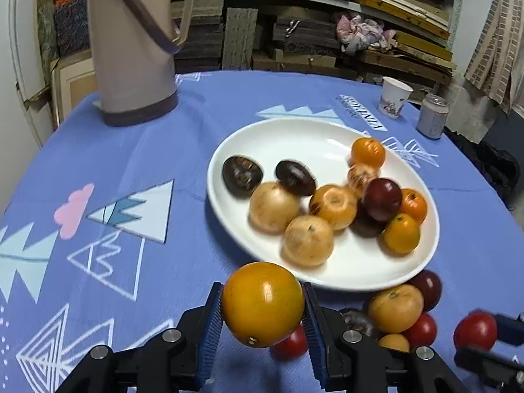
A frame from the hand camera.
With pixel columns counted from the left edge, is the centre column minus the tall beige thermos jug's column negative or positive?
positive
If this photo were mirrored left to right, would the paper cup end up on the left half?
yes
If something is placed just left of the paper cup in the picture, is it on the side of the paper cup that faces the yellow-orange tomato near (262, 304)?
yes
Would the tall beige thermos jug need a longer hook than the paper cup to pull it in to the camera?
no
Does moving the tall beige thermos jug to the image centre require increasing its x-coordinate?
yes
